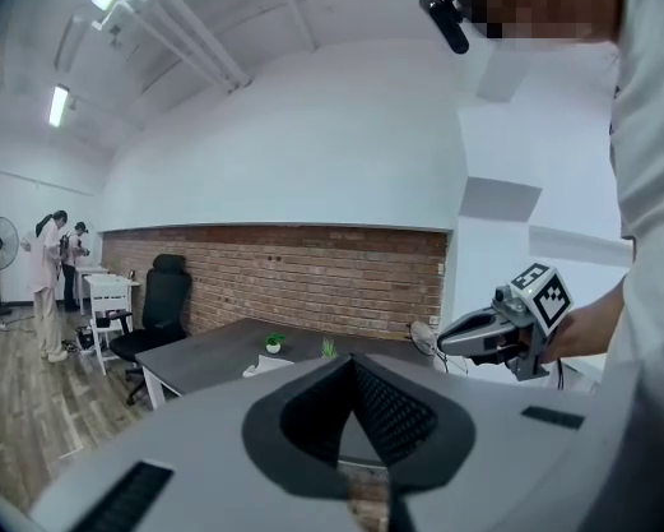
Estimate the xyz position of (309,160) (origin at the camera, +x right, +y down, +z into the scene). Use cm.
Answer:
(-15.1, -66.0, 110.7)

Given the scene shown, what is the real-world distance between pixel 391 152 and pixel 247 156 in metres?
1.017

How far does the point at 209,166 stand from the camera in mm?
1366

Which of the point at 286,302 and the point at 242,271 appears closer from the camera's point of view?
the point at 286,302

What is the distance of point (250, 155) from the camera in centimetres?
124.1

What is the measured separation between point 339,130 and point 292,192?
0.495 metres

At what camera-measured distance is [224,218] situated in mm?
1283

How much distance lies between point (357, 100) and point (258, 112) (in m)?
0.808

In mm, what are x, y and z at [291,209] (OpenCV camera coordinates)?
(-249, -338, 1129)

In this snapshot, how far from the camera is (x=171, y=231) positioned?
5.594 feet

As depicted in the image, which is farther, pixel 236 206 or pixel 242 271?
pixel 242 271

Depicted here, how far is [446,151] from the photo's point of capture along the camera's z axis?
34.60 inches

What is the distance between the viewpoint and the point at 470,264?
0.802 metres

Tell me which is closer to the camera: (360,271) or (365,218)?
(365,218)

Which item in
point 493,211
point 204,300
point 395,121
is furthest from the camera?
point 204,300

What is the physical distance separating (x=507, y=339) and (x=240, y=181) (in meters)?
1.560

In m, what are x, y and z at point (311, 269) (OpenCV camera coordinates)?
(-0.132, 0.025, 1.240)

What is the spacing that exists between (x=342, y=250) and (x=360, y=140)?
2.245 feet

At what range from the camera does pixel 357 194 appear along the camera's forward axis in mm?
1019

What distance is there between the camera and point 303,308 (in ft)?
4.109

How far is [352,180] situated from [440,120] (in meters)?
0.679

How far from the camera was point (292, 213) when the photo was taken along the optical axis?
1127 mm

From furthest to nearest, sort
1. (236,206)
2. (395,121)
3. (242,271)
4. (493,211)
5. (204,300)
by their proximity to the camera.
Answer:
(204,300)
(242,271)
(236,206)
(395,121)
(493,211)
